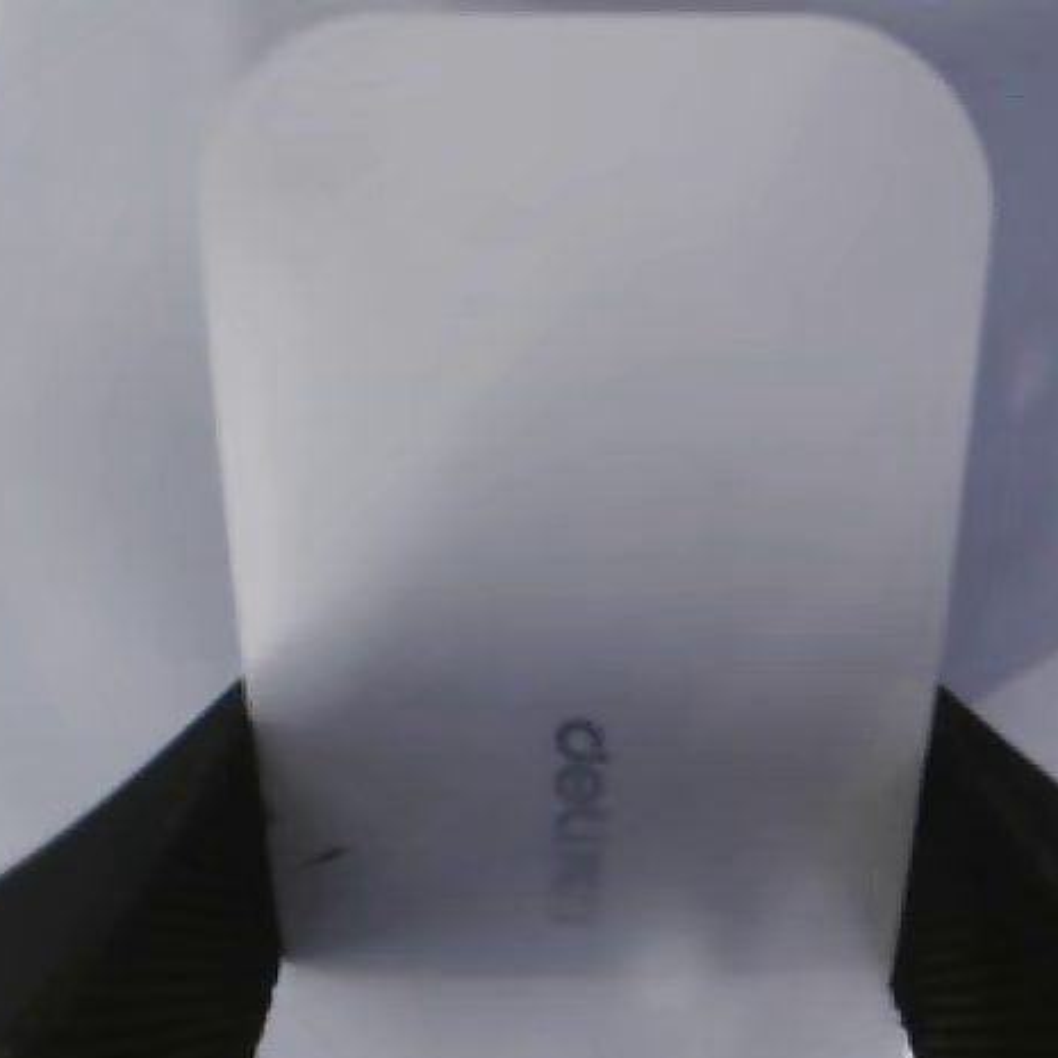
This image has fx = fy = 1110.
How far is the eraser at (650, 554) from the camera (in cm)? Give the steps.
True size ≈ 6.3 cm
Opposite edges: (233, 554), (952, 554)
Size in the image = 952 - 233 = 719 px
Depth = focal length × true size / size in the image = 1110 × 6.3 / 719 = 9.7 cm
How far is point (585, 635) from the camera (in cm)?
10.1
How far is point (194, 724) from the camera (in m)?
0.103
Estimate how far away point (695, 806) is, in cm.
10.7
